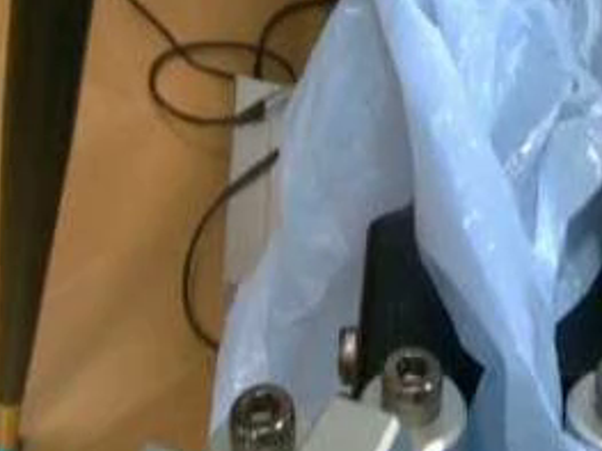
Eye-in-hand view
lens-to-spot at (149,51) distance = 1075 millimetres
Euclidean the spot at (236,106)–the spot at (149,278) = 218 millimetres
the spot at (149,51) to the spot at (191,381) straight line = 379 millimetres
depth to the spot at (149,278) = 933 millimetres
lens-to-spot at (230,175) distance = 1016 millimetres
farther one between the spot at (136,69) and the spot at (191,381) = the spot at (136,69)
